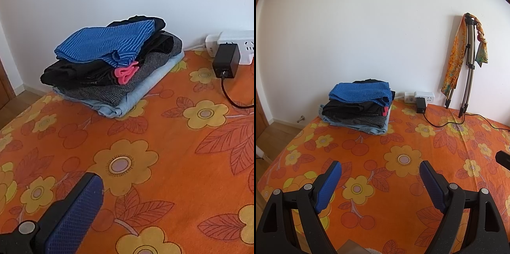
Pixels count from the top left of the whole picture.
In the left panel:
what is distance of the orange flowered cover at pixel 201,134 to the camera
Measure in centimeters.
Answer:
34 cm
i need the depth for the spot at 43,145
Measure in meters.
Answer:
0.45 m
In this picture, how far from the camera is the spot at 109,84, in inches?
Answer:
17 in
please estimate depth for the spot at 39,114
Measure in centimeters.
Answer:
58 cm
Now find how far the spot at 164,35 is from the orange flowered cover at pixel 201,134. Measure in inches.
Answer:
10 in
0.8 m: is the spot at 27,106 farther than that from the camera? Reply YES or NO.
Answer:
YES
